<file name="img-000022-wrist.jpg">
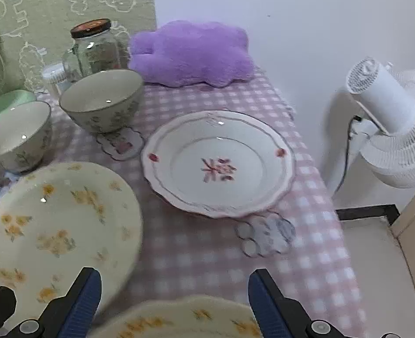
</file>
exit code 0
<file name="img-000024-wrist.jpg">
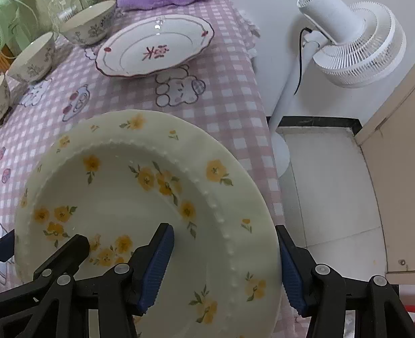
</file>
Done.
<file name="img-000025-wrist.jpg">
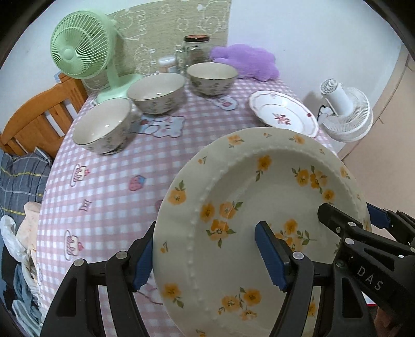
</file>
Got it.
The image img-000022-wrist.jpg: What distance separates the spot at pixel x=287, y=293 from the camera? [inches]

9.0 inches.

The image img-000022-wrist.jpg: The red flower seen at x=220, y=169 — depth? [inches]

13.1 inches.

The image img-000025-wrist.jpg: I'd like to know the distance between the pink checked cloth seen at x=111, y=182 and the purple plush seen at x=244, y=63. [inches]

18.9 inches.

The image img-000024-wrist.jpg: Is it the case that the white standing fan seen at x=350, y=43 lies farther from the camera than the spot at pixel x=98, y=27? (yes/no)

Yes.

